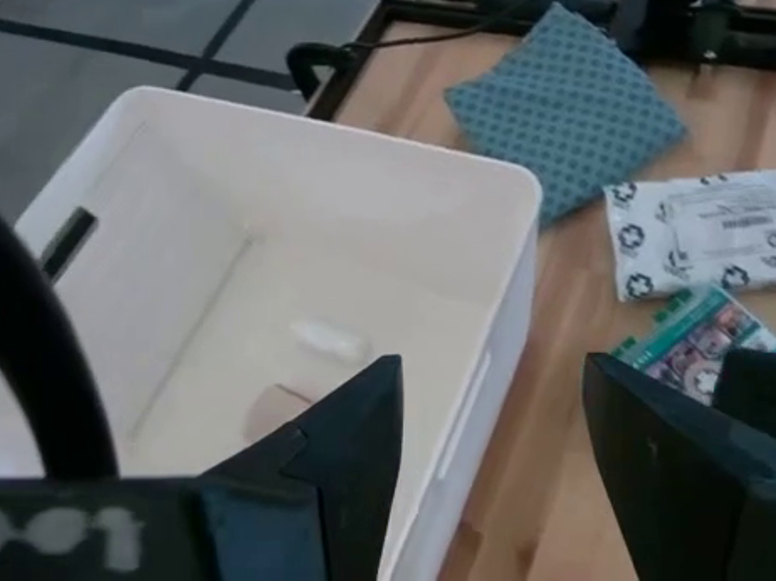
* **L/R offset from the fingertips to the white patterned pouch located at (721, 229):** right: 9.1in
* **fingertip approach offset of the white patterned pouch located at (721, 229):** 14.8in
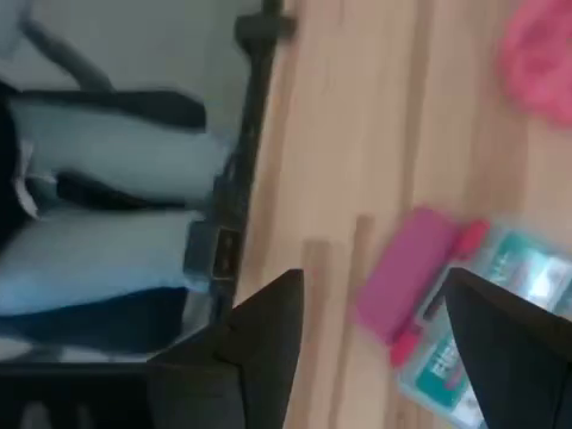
* **L/R offset from the fingertips to the teal-green printed packet located at (523, 269):** right: 4.6in
* **fingertip approach offset of the teal-green printed packet located at (523, 269):** 5.5in
